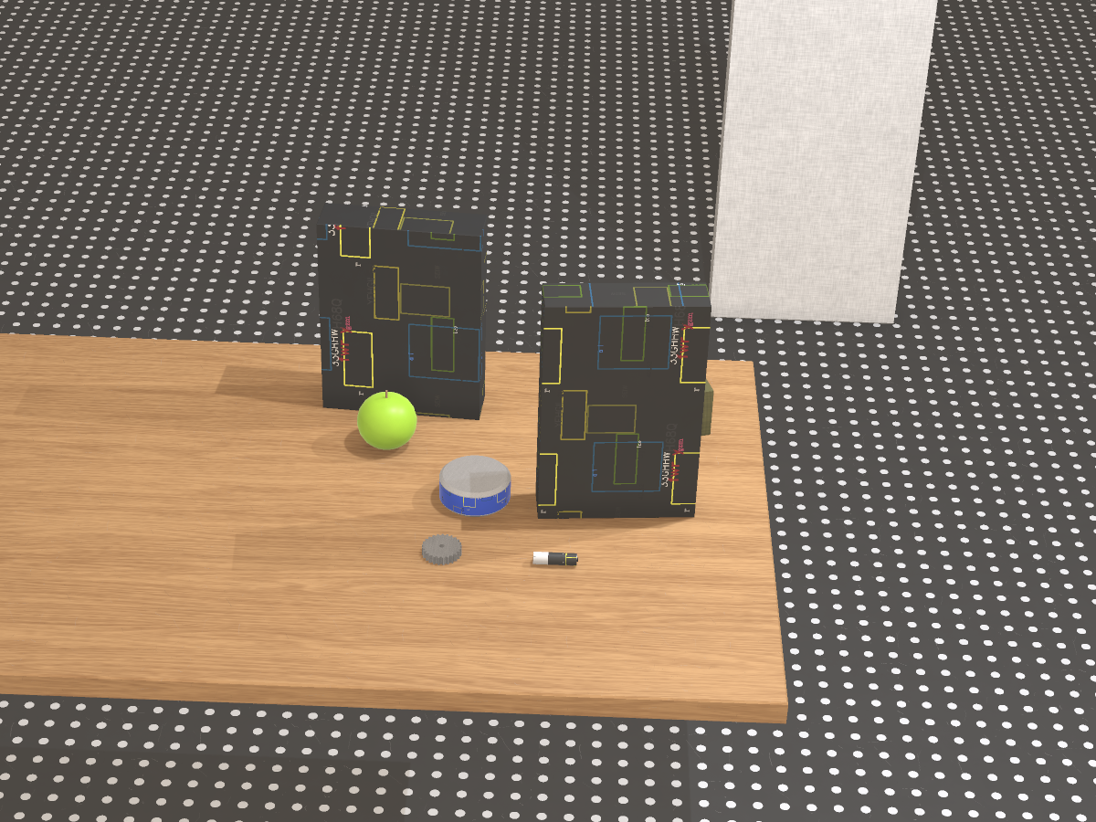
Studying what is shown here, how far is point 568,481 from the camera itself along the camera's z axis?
2498 mm

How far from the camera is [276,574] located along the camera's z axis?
95.42 inches

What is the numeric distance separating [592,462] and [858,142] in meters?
1.83

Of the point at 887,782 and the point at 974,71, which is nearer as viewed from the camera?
the point at 887,782

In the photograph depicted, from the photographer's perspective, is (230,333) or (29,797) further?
(230,333)

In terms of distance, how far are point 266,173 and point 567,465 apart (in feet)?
8.23

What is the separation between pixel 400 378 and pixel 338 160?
2306mm

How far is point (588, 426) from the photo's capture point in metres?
2.46

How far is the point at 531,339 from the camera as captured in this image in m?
4.27

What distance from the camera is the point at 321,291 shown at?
261.6 cm

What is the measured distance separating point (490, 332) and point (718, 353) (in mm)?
457

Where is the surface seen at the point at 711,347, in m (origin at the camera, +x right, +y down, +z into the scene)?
(0.324, -0.126, 4.265)

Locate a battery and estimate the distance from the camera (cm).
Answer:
(554, 558), 244.4 cm

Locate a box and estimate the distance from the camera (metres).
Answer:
[621, 399], 2.439 metres

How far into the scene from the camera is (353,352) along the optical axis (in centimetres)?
265.9

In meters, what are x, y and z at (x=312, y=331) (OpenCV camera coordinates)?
(-0.468, -0.159, 4.275)

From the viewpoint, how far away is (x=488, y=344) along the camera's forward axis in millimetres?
4250

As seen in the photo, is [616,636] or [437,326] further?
[437,326]

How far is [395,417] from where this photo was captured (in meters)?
2.60
